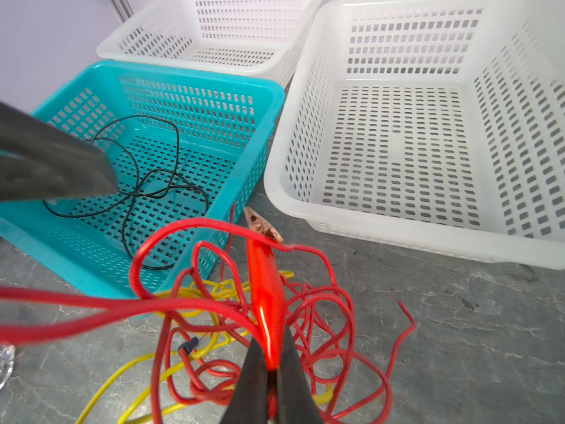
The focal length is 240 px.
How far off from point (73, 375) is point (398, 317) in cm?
34.2

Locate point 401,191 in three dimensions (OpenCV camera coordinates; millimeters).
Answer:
(144, -24, 297)

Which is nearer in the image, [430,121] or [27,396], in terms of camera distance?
[27,396]

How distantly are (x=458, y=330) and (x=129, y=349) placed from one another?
330mm

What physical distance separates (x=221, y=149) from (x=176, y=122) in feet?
0.291

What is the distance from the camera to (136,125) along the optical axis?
0.415 m

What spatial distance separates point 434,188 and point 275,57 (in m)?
0.248

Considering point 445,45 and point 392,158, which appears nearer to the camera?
point 392,158

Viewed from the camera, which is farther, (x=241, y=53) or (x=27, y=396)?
(x=241, y=53)

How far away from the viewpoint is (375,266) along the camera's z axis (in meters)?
0.267

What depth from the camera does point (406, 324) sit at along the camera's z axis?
23.8 centimetres

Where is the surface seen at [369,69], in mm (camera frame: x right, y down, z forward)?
(143, -220, 393)

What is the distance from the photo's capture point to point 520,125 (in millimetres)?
267

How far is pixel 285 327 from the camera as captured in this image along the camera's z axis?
0.077m

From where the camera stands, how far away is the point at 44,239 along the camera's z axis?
0.700 feet

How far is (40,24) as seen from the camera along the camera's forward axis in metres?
0.502

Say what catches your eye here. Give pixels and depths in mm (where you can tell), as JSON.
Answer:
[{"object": "teal basket", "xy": [183, 75], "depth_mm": 309}, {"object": "thin black cable", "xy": [146, 184]}]

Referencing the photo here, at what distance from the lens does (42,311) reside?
282mm
